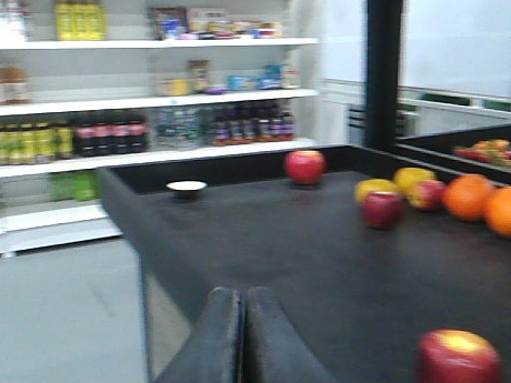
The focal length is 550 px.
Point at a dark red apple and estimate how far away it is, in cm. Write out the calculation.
Pixel: (426, 193)
Edge pixels: (408, 195), (441, 195)
Size in pixels = 441 - 408 = 33 px
Actual size ≈ 6.7 cm
Distance from the camera = focal length · actual size / size in pixels = 550 · 6.7 / 33 = 111.7 cm
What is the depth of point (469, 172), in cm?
130.7
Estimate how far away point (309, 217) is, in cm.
114.9
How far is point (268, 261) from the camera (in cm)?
92.5
